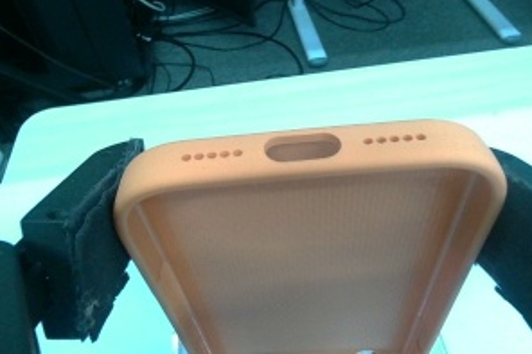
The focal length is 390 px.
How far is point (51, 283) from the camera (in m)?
0.066
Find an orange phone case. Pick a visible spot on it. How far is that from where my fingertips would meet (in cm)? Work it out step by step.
Where the fingertips would meet: at (297, 164), depth: about 11.4 cm
Orange phone case: at (302, 234), depth: about 8.2 cm
Forward = object depth - fingertip depth = 8.2 - 11.4 = -3.2 cm
Right of the fingertips: about -0.2 cm
Down from the fingertips: about 1.3 cm
Distance = sqrt(forward^2 + right^2 + down^2) = sqrt((-3.2)^2 + (-0.2)^2 + 1.3^2) = 3.5 cm
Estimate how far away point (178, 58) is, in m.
1.523
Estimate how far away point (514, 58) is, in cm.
39.4
